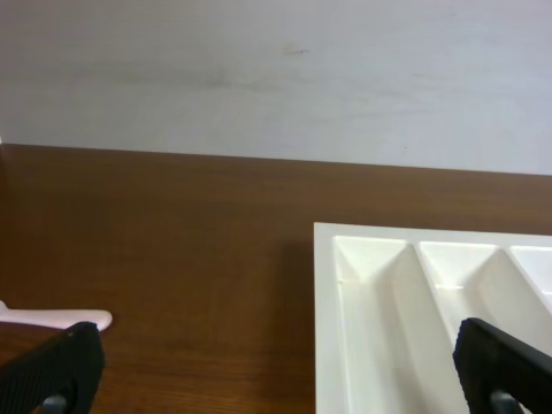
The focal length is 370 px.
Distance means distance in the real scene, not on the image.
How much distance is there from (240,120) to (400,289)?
14.59 inches

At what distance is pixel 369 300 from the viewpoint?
0.35 m

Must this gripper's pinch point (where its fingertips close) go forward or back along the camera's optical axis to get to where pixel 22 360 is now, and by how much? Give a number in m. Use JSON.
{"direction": "back", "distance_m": 0.024}

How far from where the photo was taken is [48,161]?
601 mm

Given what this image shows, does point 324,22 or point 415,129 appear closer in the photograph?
point 324,22

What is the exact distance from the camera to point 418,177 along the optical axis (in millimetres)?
570

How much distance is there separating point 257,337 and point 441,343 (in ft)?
0.46

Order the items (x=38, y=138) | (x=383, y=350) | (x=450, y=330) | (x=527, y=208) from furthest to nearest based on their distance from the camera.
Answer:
(x=38, y=138) → (x=527, y=208) → (x=383, y=350) → (x=450, y=330)

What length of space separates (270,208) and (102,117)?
33.9cm

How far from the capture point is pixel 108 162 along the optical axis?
1.968ft

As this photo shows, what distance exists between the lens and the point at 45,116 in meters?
0.62

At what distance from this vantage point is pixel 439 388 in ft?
0.84

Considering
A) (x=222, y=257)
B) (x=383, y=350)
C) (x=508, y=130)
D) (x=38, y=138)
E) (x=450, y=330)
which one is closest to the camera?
(x=450, y=330)

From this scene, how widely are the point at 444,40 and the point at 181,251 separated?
45.2 centimetres

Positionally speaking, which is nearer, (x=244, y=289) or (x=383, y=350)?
(x=383, y=350)

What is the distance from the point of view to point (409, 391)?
27.0 centimetres

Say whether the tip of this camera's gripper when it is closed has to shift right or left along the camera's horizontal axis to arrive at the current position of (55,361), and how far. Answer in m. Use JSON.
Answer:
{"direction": "left", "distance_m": 0.046}

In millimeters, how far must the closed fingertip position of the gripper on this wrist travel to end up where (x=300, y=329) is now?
229

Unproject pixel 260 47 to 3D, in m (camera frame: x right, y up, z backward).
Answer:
(-0.022, 0.231, -0.541)

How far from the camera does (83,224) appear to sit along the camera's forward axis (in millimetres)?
444

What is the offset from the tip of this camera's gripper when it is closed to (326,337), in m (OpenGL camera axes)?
(0.032, -0.051, -0.147)

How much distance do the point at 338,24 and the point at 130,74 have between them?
320 mm

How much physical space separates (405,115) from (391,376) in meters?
0.41

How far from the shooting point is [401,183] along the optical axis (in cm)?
55.3

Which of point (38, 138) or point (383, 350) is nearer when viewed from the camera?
point (383, 350)

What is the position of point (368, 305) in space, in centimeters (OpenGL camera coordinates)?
(8.6, -9.1, -34.4)

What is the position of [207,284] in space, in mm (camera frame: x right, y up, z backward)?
(-65, -74, -358)
